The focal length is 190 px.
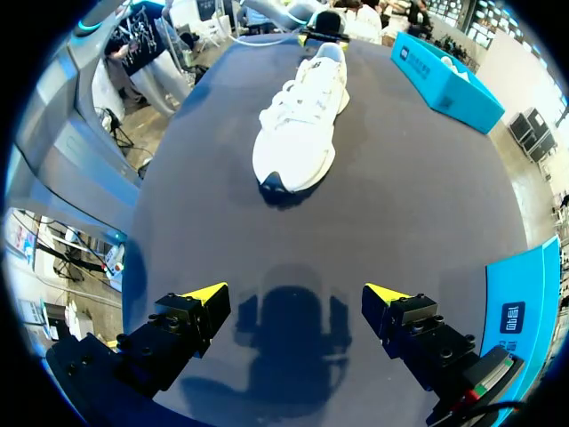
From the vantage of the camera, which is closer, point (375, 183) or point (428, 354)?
point (428, 354)

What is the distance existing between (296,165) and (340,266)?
12.8 centimetres

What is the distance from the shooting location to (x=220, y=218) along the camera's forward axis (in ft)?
0.772

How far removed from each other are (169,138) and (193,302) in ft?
1.218

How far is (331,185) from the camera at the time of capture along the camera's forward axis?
0.252 m

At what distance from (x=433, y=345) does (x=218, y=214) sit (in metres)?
0.255

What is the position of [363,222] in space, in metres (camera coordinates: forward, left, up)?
(0.234, -0.086, -0.005)

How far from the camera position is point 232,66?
1.307ft

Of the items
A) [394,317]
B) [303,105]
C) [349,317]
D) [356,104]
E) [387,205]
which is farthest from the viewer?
[356,104]

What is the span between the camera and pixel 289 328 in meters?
0.190

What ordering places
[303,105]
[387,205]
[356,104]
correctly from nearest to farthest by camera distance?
[303,105] → [387,205] → [356,104]

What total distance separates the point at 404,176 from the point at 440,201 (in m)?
0.081

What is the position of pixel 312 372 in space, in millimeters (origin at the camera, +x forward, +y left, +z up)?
(169, -19, -185)

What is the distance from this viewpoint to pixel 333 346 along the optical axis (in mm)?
181

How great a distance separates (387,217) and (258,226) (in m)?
0.173

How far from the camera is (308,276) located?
0.694 feet

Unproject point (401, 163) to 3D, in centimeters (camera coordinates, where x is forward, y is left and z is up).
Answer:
(26.9, -17.5, 9.3)

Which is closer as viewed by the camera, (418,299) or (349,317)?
(418,299)

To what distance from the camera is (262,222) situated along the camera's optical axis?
23.3cm

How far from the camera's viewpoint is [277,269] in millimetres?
214

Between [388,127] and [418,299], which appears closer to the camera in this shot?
[418,299]

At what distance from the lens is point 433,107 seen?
0.334 meters

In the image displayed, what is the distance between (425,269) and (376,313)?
0.614 ft
